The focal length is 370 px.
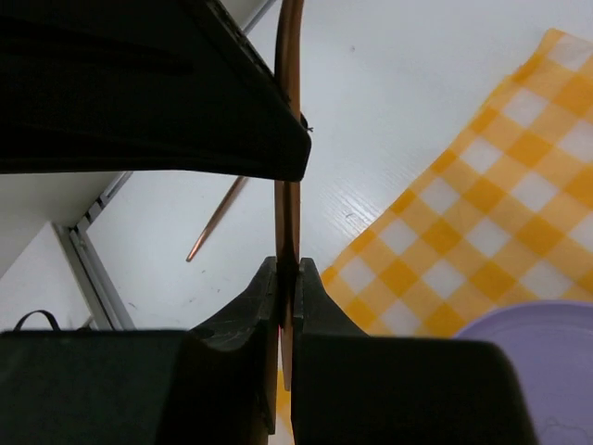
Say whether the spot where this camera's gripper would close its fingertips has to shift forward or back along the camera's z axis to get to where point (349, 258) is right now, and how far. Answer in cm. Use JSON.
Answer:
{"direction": "forward", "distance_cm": 18.3}

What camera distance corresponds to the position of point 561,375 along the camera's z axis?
0.25m

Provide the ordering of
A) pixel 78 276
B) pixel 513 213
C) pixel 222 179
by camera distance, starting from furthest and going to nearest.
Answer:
pixel 78 276
pixel 222 179
pixel 513 213

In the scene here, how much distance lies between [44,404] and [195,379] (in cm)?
1.3

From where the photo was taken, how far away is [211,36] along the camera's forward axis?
73 mm

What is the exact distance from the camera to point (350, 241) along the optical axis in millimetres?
349

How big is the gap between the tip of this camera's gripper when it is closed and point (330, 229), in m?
0.21

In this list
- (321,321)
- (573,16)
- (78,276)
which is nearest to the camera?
(321,321)

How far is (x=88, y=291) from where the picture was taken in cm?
48.3

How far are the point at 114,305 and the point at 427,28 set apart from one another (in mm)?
490

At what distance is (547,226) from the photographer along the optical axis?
0.28 meters

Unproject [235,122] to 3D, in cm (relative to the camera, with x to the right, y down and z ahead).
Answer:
(-1.6, -2.3, 8.5)

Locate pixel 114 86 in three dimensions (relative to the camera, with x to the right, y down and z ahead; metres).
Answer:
(-0.039, -0.028, 0.075)

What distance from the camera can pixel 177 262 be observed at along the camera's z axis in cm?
43.4

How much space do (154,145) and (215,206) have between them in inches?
14.03

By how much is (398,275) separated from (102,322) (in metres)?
0.38

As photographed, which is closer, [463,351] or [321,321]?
[463,351]

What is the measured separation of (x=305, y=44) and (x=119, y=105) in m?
0.41

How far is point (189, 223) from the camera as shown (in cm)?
44.2

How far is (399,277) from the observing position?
1.026ft

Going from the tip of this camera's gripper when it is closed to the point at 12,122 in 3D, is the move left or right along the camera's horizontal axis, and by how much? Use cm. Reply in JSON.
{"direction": "left", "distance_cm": 5.4}

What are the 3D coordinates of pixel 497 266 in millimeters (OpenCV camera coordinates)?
(153, 37, 288)

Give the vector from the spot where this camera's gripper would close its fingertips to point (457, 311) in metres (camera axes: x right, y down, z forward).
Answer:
(0.128, 0.054, 0.140)

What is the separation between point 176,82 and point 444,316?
27.8 cm

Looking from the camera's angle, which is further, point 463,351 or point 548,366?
point 548,366

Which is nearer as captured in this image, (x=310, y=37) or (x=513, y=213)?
(x=513, y=213)

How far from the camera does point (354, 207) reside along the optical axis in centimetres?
35.7
